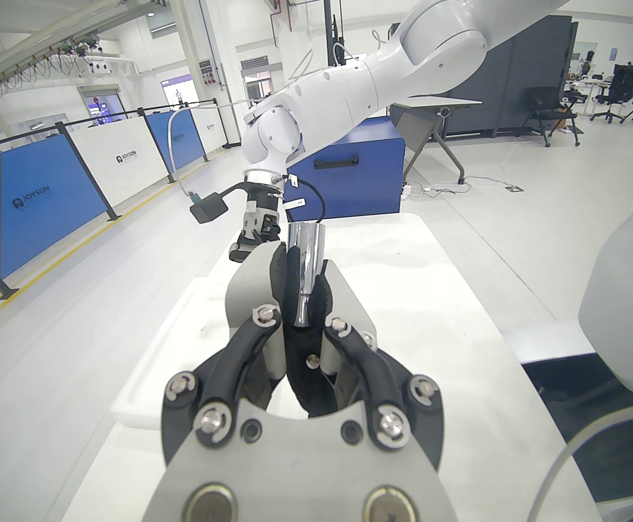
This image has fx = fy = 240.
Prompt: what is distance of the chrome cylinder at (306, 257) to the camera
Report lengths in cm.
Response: ~13 cm

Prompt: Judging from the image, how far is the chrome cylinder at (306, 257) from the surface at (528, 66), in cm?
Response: ~520 cm

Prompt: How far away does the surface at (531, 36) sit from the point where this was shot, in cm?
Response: ~277 cm

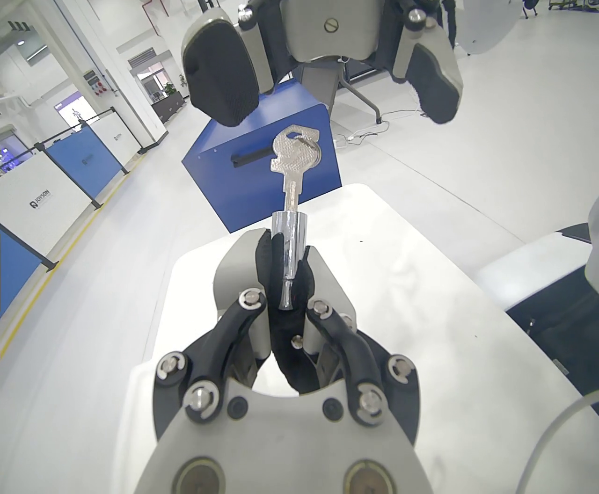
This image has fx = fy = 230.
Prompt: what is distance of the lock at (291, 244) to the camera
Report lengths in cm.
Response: ~12 cm

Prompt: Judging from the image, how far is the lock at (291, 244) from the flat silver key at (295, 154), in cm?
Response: ~6 cm

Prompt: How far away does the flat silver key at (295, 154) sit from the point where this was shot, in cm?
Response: ~14 cm

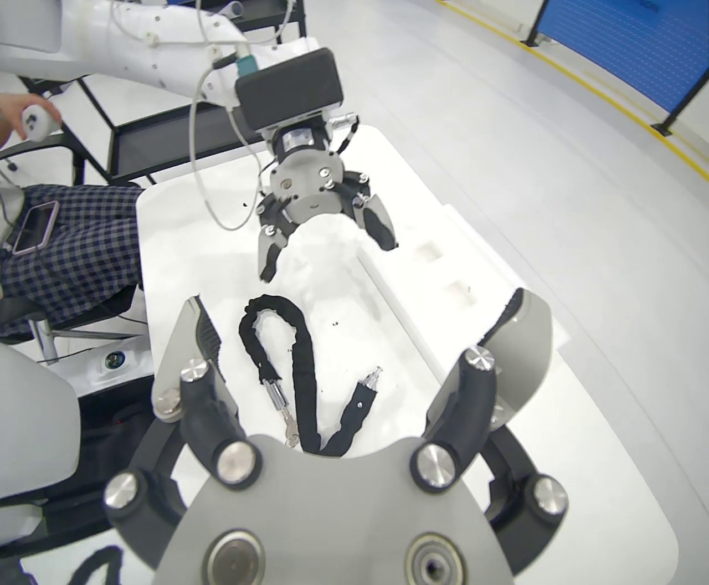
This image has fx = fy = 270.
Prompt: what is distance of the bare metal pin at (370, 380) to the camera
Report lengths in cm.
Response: ~39 cm

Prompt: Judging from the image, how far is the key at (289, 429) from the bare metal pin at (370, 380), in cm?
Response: ~13 cm

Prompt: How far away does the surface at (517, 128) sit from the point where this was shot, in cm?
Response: ~167 cm

